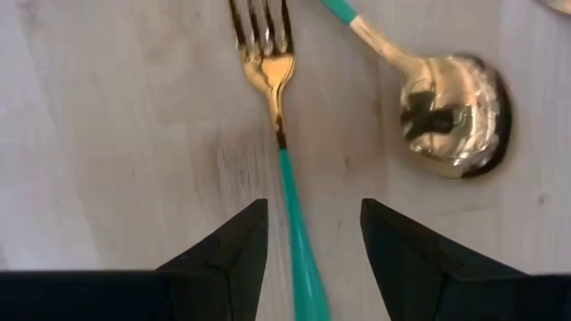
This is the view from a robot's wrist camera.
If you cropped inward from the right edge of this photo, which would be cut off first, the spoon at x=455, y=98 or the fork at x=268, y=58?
the spoon

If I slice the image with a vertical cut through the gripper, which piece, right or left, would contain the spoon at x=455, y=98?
right

